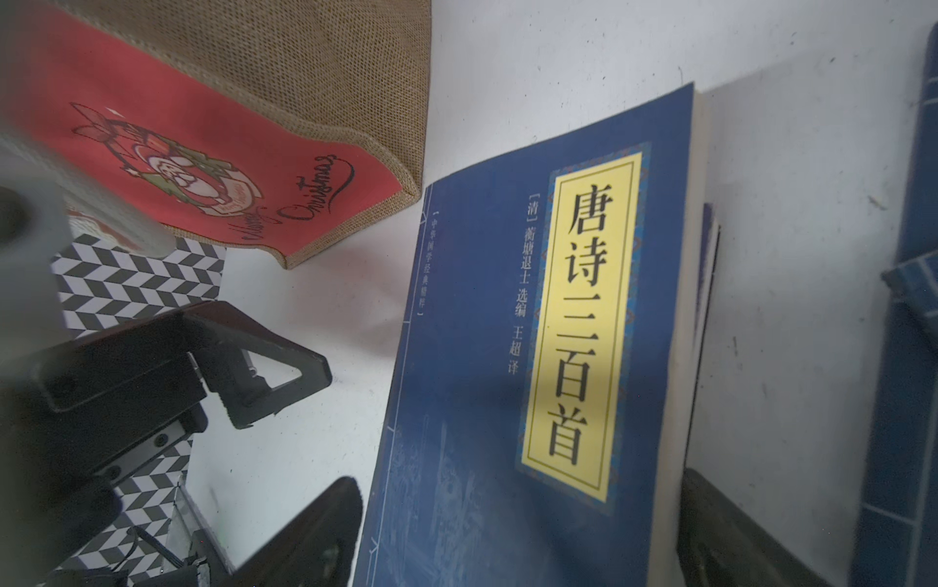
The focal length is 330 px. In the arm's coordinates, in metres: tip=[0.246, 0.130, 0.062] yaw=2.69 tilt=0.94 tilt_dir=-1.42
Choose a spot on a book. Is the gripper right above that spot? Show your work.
Book: at (525, 487)
Spot straight below the gripper: (503, 487)
Gap right in the image ≈ 0.008 m
Gap up in the image ≈ 0.002 m
Image right, in the arm's axes = (cos(yaw), sin(yaw)) = (cos(2.69), sin(2.69)) = (-0.900, 0.436)
Image up, in the arm's axes = (-sin(yaw), cos(yaw)) = (-0.436, -0.900)
Move = gap right × image right + gap up × image up = 0.008 × (-0.900, 0.436) + 0.002 × (-0.436, -0.900) = (-0.008, 0.002) m
Goal = tip + move = (0.246, 0.130) + (-0.008, 0.002) = (0.238, 0.132) m
Distance to move = √((-0.008)² + 0.002²) = 0.008 m
Lined up (within 0.02 m)? 0.008 < 0.02, so yes
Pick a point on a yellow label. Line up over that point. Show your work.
Yellow label: at (584, 298)
Spot straight below the gripper: (503, 487)
Gap right in the image ≈ 0.030 m
Gap up in the image ≈ 0.051 m
Image right, in the arm's axes = (cos(yaw), sin(yaw)) = (cos(2.69), sin(2.69)) = (-0.900, 0.436)
Image up, in the arm's axes = (-sin(yaw), cos(yaw)) = (-0.436, -0.900)
Move = gap right × image right + gap up × image up = 0.030 × (-0.900, 0.436) + 0.051 × (-0.436, -0.900) = (-0.049, -0.033) m
Goal = tip + move = (0.246, 0.130) + (-0.049, -0.033) = (0.197, 0.097) m
Distance to move = √((-0.049)² + (-0.033)²) = 0.059 m
Lined up before moving (within 0.02 m)? 0.059 ≥ 0.02, so no
